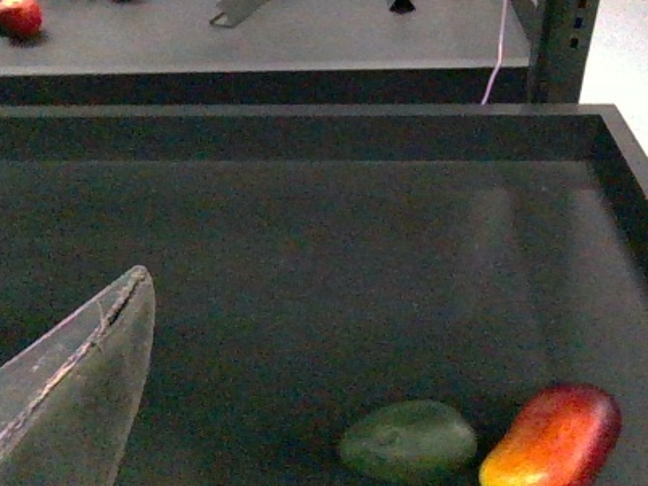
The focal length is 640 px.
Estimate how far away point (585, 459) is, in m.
0.442
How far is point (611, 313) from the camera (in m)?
0.606
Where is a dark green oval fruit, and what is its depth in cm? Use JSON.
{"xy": [408, 443], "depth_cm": 45.3}
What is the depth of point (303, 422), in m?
0.508
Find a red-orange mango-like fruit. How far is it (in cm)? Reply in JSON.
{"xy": [552, 449], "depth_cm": 44.2}
